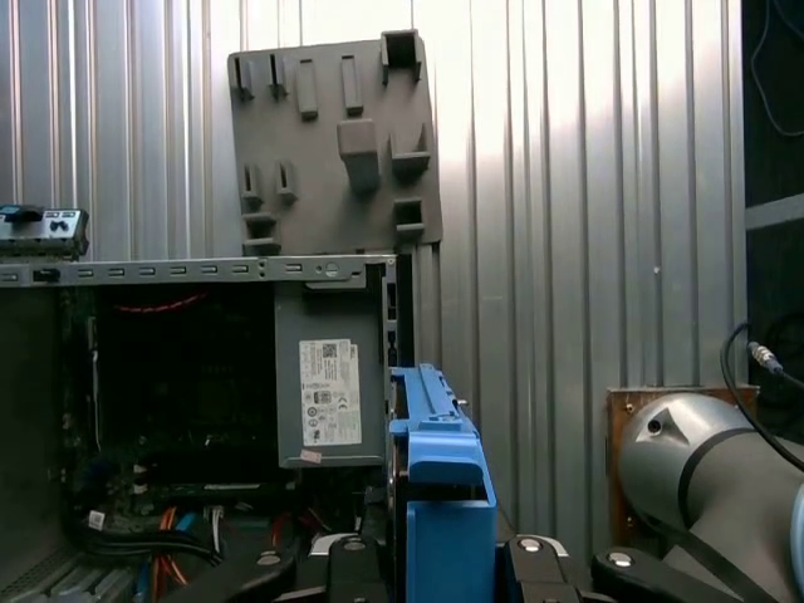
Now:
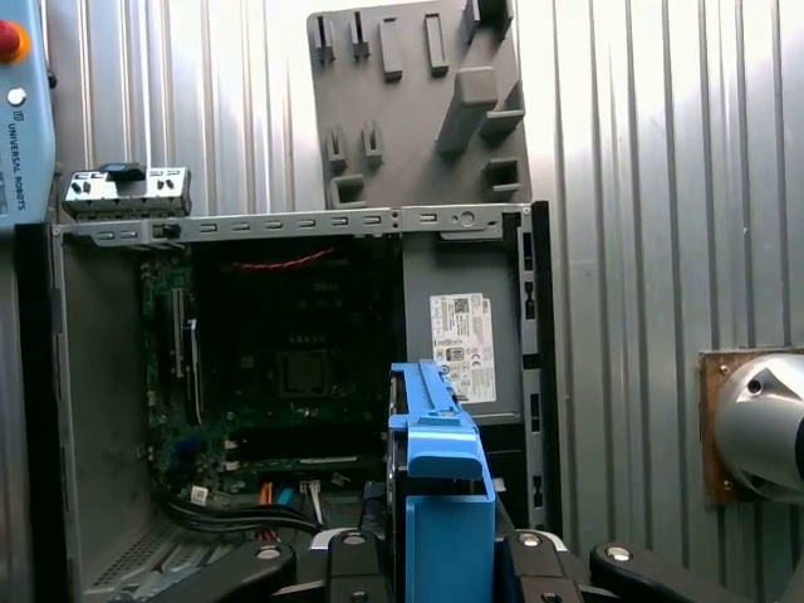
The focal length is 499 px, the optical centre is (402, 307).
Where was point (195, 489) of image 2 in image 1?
[93, 513]
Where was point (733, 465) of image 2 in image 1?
[633, 503]
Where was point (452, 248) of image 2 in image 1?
[321, 295]
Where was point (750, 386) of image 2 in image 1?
[650, 426]
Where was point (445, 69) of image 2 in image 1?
[359, 110]
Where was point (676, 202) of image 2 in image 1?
[587, 242]
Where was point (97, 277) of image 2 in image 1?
[2, 308]
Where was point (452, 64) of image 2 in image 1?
[366, 104]
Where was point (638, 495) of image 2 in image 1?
[543, 529]
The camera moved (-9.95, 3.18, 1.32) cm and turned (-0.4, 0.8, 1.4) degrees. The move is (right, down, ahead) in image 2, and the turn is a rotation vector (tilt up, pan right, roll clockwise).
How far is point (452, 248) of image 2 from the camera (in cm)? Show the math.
Match in image 1: (321, 295)
Lens distortion: small
With the camera's turn undone = (321, 295) rotated by (0.4, -0.8, -1.4) degrees = (314, 294)
Shift in x = 314 - 452 = -138 px
Pixels from centre = 314 - 402 = -88 px
Depth = (focal length * move right - pixels from centre * move ahead) / shift = (499 * (-9.95) - (-88) * 1.32) / (-138) = (-4965.05 - (-116.16)) / (-138) = -4848.89 / (-138) = 35.1 cm
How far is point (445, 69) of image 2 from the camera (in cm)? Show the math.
Match in image 1: (359, 110)
Lens distortion: small
With the camera's turn undone = (359, 110) rotated by (0.4, -0.8, -1.4) degrees = (347, 107)
Shift in x = 347 - 445 = -98 px
Pixels from centre = 347 - 402 = -55 px
Depth = (focal length * move right - pixels from centre * move ahead) / shift = (499 * (-9.95) - (-55) * 1.32) / (-98) = (-4965.05 - (-72.6)) / (-98) = -4892.45 / (-98) = 49.9 cm
